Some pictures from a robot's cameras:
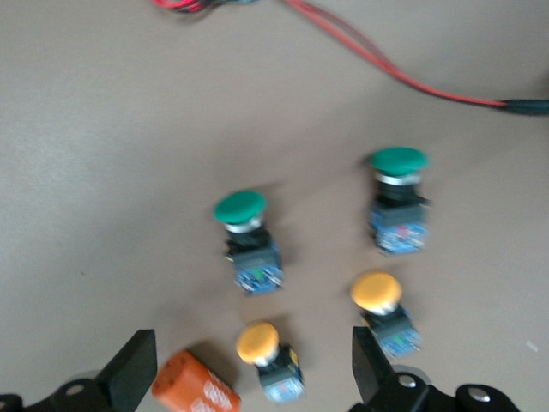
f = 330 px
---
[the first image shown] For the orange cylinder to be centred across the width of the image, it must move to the right.
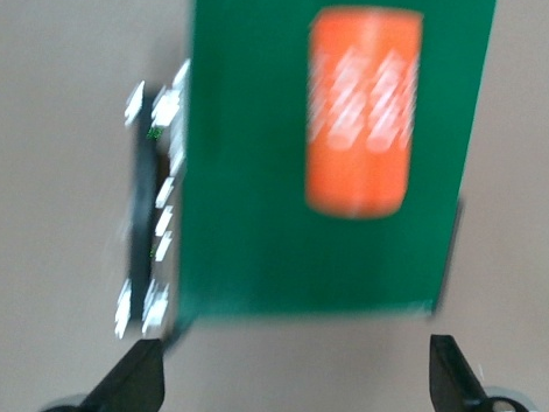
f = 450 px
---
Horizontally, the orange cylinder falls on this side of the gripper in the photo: right
